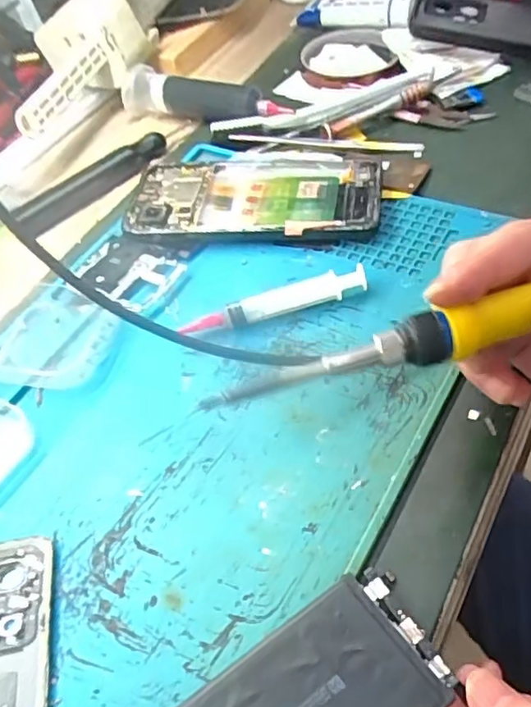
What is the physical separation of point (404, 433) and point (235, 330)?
0.115 metres

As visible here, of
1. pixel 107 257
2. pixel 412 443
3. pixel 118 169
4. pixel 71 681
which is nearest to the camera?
pixel 71 681

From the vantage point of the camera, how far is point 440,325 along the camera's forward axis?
20.0 cm

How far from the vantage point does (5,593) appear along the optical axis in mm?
250

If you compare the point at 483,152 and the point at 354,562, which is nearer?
the point at 354,562

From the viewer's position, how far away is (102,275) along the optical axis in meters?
0.382

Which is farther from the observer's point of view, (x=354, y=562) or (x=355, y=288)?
(x=355, y=288)

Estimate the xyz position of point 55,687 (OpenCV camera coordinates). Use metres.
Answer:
(-0.082, 0.133, 0.221)

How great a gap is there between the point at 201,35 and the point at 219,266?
283 millimetres

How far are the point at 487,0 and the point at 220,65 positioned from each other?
0.229 metres

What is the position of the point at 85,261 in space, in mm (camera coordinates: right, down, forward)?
(-106, -50, 400)

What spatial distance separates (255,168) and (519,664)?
1.357 feet

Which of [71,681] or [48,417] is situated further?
[48,417]

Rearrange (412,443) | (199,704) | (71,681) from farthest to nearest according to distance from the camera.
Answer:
(412,443)
(71,681)
(199,704)

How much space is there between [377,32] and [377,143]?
0.524ft

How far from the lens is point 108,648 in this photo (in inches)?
8.94

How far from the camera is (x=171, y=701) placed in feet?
0.677

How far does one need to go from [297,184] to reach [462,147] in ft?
0.405

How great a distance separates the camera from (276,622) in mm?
218

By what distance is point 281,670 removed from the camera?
198 mm

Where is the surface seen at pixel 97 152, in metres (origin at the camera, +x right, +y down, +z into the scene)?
(-0.124, -0.148, 0.526)

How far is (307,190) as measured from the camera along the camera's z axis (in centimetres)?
40.1

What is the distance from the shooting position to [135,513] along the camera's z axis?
0.269 m
